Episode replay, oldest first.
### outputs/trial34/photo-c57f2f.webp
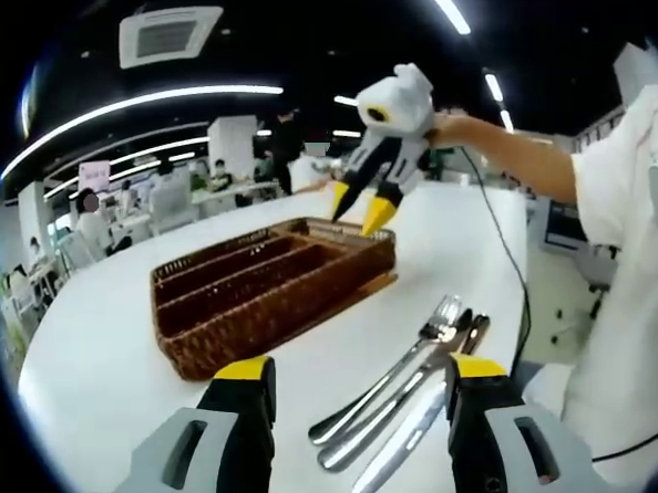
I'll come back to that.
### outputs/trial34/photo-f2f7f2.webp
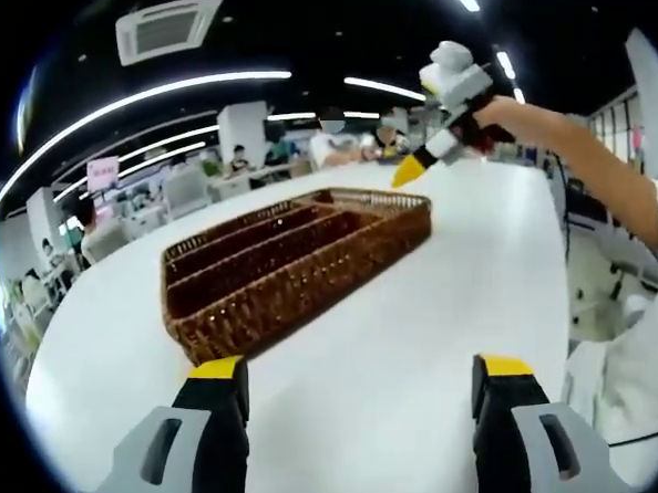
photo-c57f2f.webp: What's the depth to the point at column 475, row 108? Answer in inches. 132.7 in
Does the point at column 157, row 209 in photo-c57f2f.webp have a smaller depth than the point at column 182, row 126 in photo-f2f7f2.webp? yes
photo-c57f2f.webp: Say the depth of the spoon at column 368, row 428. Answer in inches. 4.9 in
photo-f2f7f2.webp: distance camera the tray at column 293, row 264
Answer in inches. 7.3 in
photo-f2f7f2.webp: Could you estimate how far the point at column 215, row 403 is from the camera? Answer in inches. 2.6 in
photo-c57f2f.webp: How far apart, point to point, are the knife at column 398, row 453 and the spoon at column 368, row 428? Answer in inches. 1.2 in
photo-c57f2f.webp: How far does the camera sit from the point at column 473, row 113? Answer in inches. 135.2 in
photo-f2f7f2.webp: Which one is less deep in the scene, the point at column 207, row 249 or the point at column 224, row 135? the point at column 207, row 249
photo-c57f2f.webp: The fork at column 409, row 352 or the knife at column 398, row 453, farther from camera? the fork
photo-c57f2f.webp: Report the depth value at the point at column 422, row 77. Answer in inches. 7.4 in
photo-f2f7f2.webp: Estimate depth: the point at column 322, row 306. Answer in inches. 8.4 in
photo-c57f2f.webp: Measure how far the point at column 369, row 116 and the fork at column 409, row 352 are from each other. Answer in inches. 9.8 in
